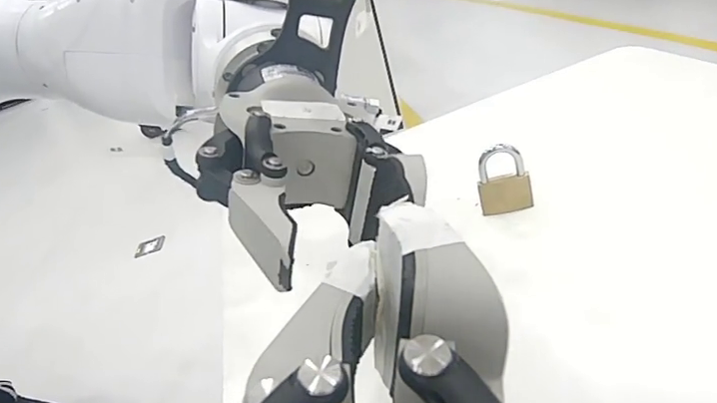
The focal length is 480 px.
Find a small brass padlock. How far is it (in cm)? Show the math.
Position in the image: (506, 193)
Edges: (480, 182), (528, 174)
Size in pixels = √((528 − 480)² + (182 − 174)²) = 49 px
Physical size ≈ 4.1 cm
Depth = focal length × physical size ÷ size in pixels = 480 × 4.1 ÷ 49 = 40.2 cm
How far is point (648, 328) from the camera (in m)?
0.282
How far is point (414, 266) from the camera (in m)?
0.099
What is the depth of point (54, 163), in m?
3.307
